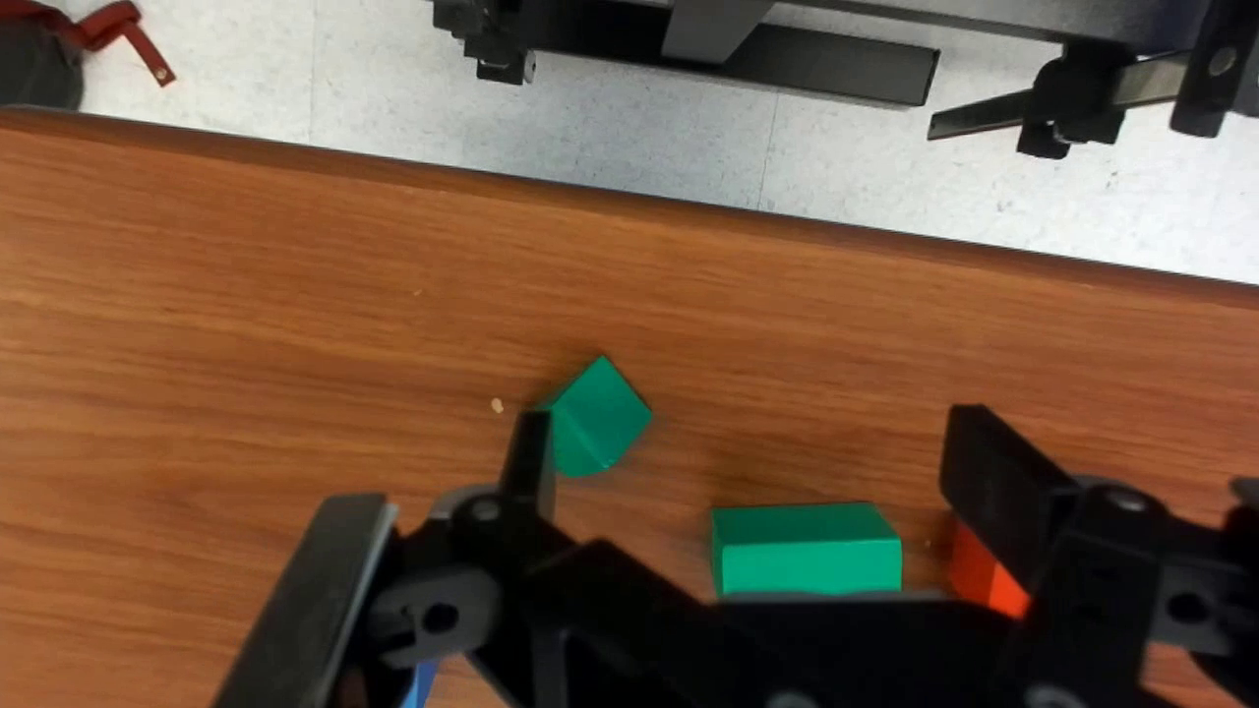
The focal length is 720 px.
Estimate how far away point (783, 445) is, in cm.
26.1
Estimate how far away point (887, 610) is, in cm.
9.4
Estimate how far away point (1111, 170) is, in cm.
105.4
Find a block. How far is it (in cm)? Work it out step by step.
Pixel: (819, 547)
Opposite edges: (712, 551), (901, 548)
Apparent span = √((901 − 712)² + (551 − 548)²) = 189 px
True span ≈ 6.3 cm
Depth = focal length × true span / apparent span = 720 × 6.3 / 189 = 24.0 cm
